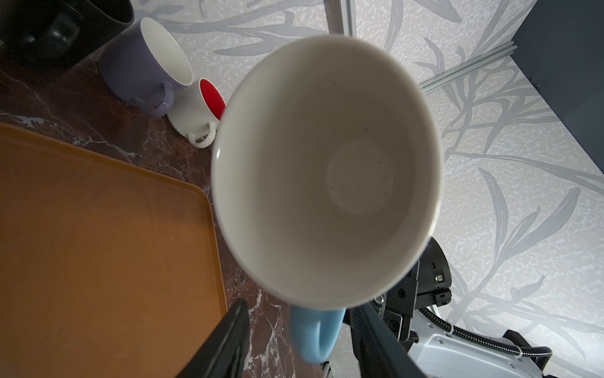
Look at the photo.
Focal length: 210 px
(1) If a right-to-left scan line sweeps across the photo, does it pass the gripper after or before the black mug located at (51,32)?
Solution: before
(2) Suppose a fan blew on the orange tray located at (114,303) from the side that faces away from the centre of the picture. Which way would it get pushed, left or right?
Solution: right
